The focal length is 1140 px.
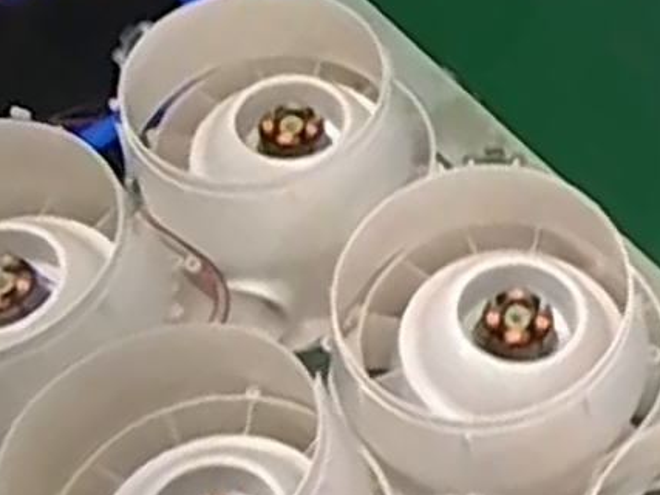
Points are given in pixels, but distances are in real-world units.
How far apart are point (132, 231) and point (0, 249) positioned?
0.07m

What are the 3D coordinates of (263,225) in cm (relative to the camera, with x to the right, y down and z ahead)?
(-2.6, -0.9, 46.9)

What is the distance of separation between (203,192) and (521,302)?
13.4 centimetres

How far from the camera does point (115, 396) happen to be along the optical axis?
446mm

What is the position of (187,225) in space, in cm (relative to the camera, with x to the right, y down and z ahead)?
(-5.7, -0.9, 47.4)

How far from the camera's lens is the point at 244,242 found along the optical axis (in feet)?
1.56

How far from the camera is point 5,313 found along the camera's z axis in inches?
18.30

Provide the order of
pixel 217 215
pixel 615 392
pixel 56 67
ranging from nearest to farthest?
1. pixel 615 392
2. pixel 217 215
3. pixel 56 67

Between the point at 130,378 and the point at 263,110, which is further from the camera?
the point at 263,110

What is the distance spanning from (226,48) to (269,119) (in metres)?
0.04

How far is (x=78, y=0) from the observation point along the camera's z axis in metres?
0.63

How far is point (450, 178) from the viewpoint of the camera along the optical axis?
1.503 ft

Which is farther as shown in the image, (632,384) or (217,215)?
(217,215)

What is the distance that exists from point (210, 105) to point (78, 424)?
0.18 meters

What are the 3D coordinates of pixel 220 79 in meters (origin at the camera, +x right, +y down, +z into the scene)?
(-0.050, -0.078, 0.554)

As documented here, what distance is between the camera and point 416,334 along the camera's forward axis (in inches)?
18.21

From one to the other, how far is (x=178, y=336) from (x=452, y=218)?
0.425 feet

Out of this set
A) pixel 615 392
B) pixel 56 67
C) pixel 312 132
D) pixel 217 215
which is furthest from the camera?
pixel 56 67

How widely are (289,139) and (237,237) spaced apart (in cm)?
6.3

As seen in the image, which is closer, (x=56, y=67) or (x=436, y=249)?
(x=436, y=249)

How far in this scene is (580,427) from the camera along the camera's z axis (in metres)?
0.40

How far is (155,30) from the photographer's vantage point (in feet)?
1.69

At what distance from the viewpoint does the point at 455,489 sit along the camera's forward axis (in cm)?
42.4
